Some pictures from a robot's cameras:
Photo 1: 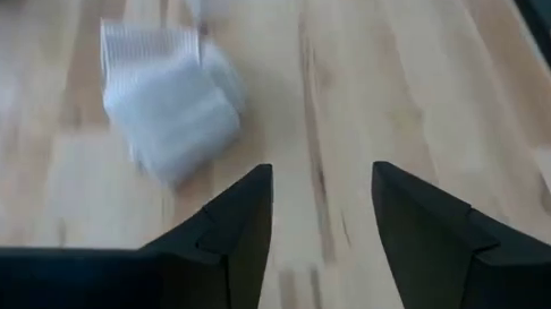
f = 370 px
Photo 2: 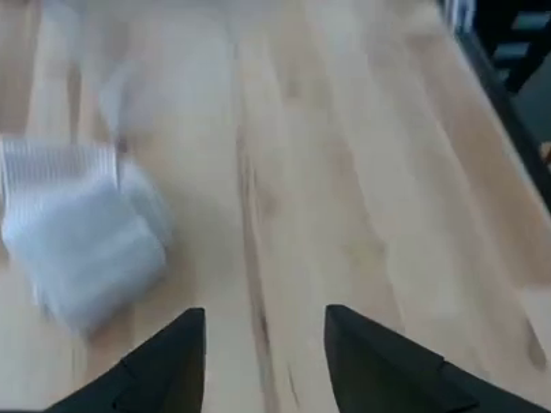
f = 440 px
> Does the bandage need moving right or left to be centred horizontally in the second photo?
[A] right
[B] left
A
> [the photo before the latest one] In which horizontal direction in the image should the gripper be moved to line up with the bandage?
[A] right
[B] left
B
